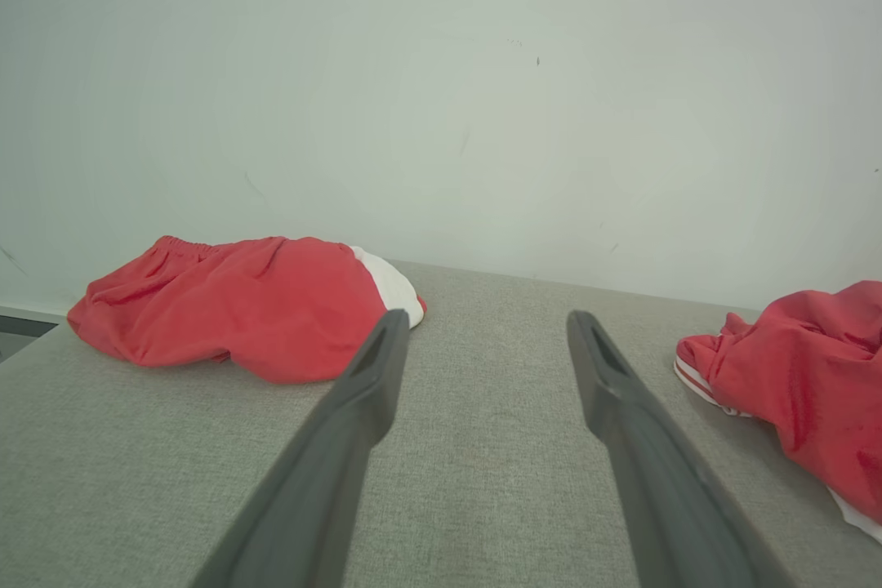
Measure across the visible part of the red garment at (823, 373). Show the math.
Real size: about 15.6 cm
Edge pixels: (802, 291), (859, 510)
Size in the image = sqrt((859 - 802)^2 + (510 - 291)^2) = 226 px
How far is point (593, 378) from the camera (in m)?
0.09
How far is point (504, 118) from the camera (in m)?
0.57
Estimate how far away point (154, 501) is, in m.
0.19
